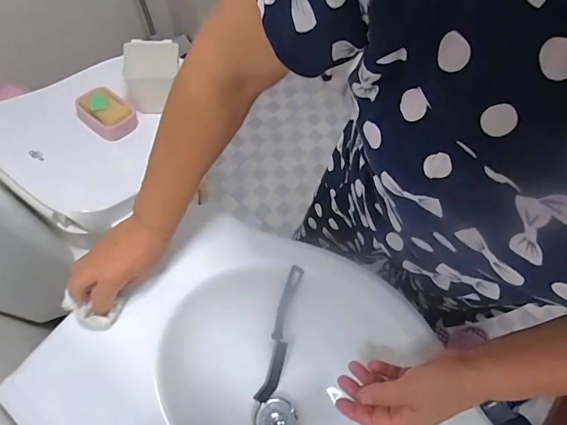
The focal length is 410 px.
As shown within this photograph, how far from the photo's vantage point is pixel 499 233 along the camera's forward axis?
290 millimetres

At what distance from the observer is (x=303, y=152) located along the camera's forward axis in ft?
4.773

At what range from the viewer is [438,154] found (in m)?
0.268

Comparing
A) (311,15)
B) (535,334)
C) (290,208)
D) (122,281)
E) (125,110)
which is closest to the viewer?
(311,15)

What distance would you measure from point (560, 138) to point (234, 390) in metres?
0.500

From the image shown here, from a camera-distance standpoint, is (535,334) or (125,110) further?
(125,110)

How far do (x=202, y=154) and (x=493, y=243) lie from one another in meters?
0.282

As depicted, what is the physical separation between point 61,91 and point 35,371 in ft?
2.247

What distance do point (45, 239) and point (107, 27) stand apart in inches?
38.26

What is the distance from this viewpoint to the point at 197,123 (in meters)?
0.395

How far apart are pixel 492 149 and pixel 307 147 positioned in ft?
4.027

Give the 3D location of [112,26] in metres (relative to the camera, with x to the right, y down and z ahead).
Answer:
(-0.620, -0.676, 1.481)

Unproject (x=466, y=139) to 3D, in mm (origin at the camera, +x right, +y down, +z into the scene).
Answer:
(113, -46, 253)

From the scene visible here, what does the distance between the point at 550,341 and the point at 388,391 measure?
0.153 meters

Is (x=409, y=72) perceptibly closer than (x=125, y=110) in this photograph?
Yes

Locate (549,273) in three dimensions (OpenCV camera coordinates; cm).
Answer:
(18.1, 4.1, 27.8)

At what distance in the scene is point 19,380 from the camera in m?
0.498

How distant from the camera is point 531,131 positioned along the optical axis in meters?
0.238

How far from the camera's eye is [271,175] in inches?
54.51

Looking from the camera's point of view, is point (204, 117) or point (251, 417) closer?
point (204, 117)

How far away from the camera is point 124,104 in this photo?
911mm

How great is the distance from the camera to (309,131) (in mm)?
1471

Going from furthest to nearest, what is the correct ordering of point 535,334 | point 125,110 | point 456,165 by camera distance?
point 125,110, point 535,334, point 456,165
